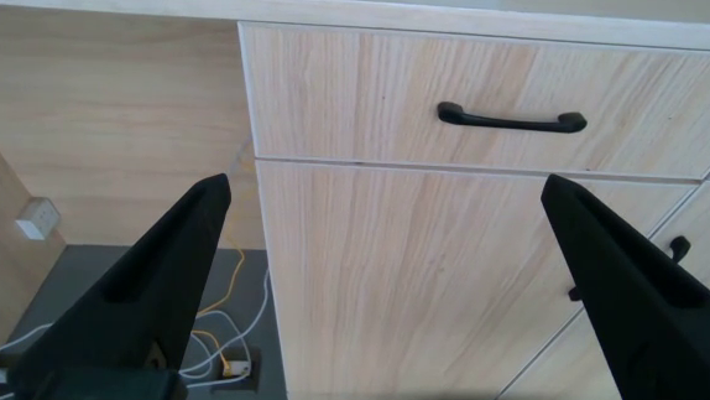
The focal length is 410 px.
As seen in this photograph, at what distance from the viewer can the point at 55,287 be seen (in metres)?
1.235

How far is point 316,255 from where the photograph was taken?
48.4 cm

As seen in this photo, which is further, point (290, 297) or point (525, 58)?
point (290, 297)

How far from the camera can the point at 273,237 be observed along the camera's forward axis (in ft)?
1.509

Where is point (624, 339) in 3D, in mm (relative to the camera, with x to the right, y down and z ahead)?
(59, 30, 90)

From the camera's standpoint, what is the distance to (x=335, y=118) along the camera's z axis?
13.44 inches

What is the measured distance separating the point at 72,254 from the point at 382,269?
121.1 cm

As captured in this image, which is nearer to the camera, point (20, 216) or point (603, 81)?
point (603, 81)

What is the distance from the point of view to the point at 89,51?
2.878ft

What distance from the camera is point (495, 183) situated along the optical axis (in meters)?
0.397

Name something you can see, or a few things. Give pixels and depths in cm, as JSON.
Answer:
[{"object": "drawers", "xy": [372, 97], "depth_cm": 32.7}]

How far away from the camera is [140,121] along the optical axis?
100.0 centimetres

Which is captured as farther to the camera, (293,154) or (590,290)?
(293,154)

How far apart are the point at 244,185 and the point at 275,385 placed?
0.532m

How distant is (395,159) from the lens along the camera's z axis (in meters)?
0.374

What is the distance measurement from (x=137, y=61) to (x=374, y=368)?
0.778 meters

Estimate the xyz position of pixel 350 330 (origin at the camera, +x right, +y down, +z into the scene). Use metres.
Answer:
(-0.005, 0.195, 0.625)

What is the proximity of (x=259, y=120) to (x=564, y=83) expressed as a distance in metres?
0.240
